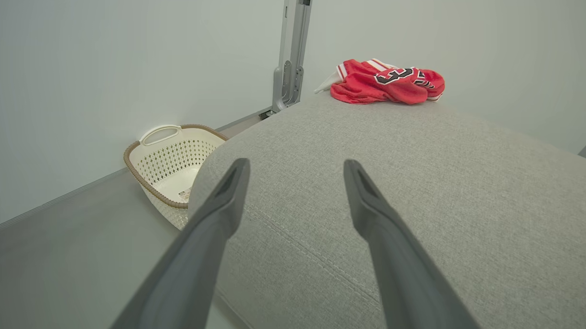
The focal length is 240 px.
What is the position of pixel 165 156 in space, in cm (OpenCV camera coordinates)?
(-37.4, -2.5, 68.0)

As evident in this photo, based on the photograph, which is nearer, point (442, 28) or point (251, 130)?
point (251, 130)

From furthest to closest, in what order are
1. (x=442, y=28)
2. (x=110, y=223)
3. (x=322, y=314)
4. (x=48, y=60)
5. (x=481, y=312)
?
(x=442, y=28) → (x=110, y=223) → (x=48, y=60) → (x=322, y=314) → (x=481, y=312)

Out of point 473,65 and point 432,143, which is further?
point 473,65

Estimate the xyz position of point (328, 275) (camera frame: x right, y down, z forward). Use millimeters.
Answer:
(34, 107, 231)

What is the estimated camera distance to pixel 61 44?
0.399 m

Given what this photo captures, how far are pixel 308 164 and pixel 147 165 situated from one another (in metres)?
0.544

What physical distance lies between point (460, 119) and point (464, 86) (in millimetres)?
382

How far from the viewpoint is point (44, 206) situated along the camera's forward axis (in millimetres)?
522

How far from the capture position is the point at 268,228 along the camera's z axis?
258 mm

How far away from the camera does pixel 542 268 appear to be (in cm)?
21.5

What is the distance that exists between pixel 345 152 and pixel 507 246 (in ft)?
0.640

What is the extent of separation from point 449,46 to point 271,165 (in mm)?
734

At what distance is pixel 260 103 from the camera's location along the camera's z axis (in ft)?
3.088

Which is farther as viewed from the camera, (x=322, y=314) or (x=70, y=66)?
(x=70, y=66)

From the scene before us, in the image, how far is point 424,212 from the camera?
25.8cm

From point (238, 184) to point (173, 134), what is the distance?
2.234 ft

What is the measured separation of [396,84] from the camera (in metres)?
0.439

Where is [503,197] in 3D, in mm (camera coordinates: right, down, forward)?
(249, 39, 277)

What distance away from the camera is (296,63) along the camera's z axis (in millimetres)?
1016

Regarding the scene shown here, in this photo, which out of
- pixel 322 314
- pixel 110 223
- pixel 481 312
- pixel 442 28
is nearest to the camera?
pixel 481 312

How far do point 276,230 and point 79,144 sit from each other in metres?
0.540

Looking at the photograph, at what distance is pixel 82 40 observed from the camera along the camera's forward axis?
42.0 cm
